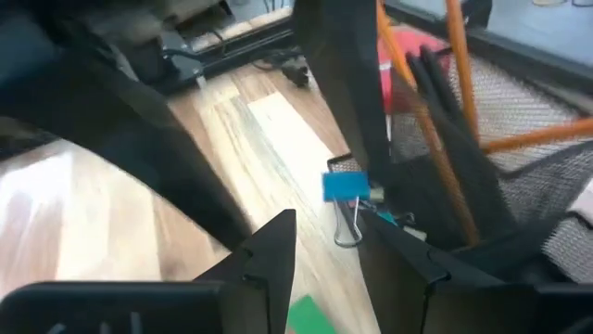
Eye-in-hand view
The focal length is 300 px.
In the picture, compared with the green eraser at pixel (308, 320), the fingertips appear higher.
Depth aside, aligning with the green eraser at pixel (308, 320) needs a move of 4 millimeters left and 98 millimeters down.
